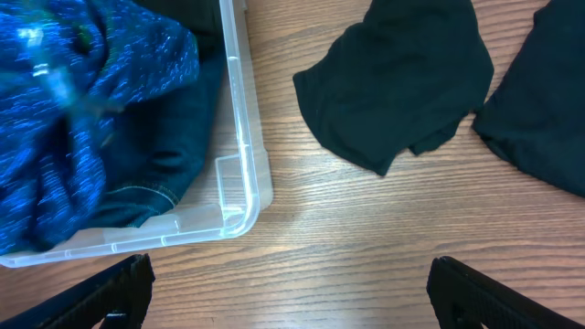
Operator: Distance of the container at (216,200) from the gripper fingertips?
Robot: That's about 31.0 cm.
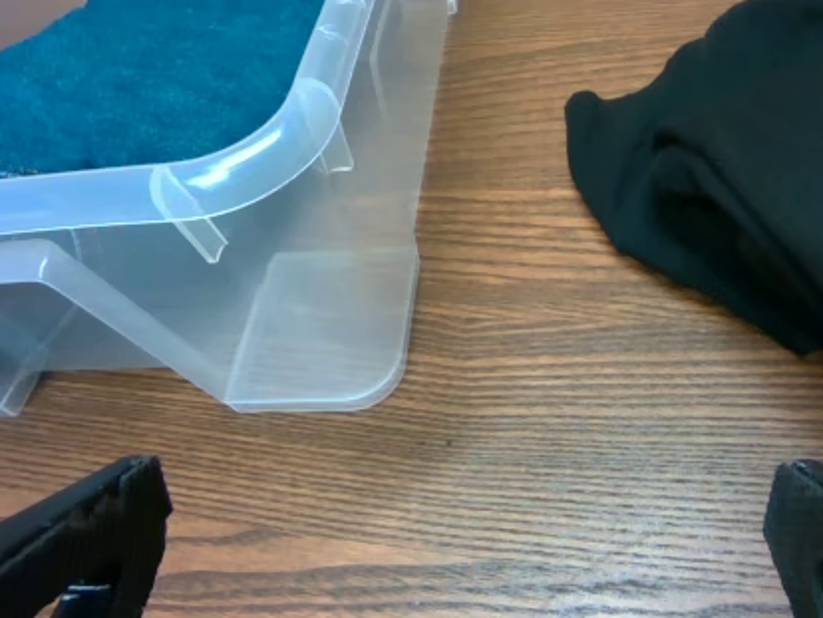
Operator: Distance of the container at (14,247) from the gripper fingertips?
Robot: That's about 13.3 cm.
